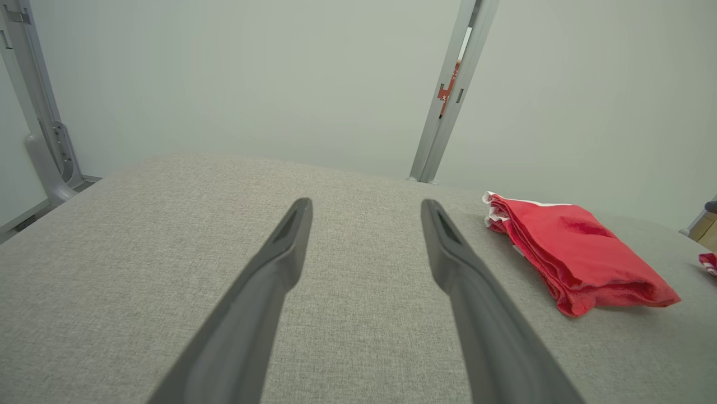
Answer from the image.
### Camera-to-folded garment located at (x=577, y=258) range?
~10.8 inches.

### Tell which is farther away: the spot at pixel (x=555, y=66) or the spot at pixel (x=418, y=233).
The spot at pixel (x=555, y=66).

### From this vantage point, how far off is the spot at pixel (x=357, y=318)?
~8.7 inches.

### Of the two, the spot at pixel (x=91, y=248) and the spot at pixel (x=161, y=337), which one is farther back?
The spot at pixel (x=91, y=248).

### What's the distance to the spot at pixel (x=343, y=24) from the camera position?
~24.0 inches.

